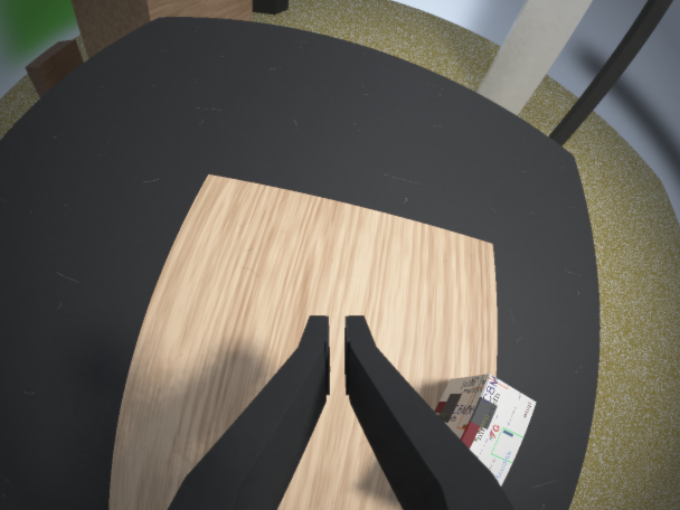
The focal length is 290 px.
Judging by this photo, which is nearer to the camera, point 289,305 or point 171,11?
point 289,305

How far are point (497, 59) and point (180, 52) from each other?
6.659 feet

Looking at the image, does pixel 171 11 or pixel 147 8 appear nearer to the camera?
pixel 147 8

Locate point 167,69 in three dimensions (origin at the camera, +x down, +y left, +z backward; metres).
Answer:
(-0.233, 0.218, -0.263)

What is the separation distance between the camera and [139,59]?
0.900ft

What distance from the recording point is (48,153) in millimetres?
186

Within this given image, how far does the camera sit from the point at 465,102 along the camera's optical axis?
0.313m

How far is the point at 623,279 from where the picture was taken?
126.1cm

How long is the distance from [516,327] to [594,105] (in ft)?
4.003

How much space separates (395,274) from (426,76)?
303 mm

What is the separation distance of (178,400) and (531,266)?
280mm

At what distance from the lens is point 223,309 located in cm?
15.8

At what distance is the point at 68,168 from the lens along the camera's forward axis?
0.183 m

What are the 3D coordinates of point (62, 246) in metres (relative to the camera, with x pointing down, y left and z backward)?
(-0.007, 0.221, -0.152)

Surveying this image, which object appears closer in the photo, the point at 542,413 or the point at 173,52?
the point at 542,413

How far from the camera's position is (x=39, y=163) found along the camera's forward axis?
0.588ft

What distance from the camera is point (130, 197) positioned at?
18.1cm
